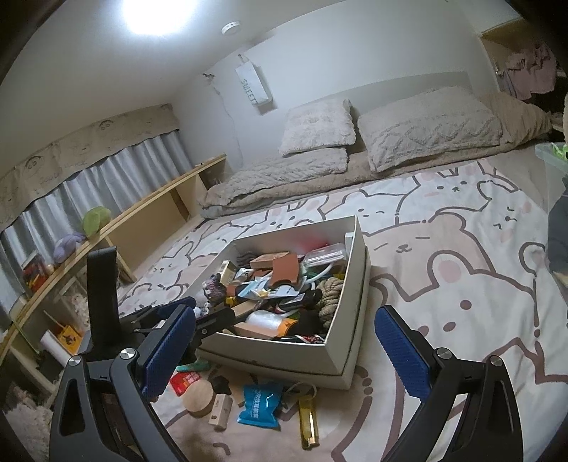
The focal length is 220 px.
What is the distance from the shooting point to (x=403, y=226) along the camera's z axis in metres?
0.473

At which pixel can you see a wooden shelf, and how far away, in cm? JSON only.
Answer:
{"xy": [149, 213], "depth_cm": 114.5}

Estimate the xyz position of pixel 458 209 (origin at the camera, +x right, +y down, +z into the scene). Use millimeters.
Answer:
(425, -87, 412)

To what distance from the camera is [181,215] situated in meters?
1.376

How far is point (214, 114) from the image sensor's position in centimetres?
128.5

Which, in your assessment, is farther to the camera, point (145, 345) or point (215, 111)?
point (215, 111)

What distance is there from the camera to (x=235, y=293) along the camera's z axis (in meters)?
0.367

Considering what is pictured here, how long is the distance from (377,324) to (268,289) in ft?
0.761

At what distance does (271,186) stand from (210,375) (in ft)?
2.758

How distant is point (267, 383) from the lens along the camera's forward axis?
0.271 meters

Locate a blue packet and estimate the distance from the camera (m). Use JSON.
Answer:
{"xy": [261, 403], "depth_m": 0.236}

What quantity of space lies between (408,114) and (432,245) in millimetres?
703

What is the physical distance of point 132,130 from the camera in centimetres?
105.4

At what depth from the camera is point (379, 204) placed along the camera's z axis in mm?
614

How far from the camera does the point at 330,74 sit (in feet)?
3.084

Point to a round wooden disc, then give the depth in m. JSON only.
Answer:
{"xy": [199, 396], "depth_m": 0.271}

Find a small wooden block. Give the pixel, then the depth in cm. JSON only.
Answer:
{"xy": [220, 411], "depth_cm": 23.6}

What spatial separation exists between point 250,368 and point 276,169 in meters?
0.902

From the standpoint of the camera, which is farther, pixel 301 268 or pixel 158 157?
pixel 158 157

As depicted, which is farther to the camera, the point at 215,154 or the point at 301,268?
the point at 215,154

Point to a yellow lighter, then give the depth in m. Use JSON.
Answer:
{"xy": [307, 421], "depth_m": 0.202}

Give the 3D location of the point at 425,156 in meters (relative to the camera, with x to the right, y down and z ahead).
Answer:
(0.539, -0.339, 0.675)

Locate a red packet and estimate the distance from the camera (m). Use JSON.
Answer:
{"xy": [185, 380], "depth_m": 0.324}
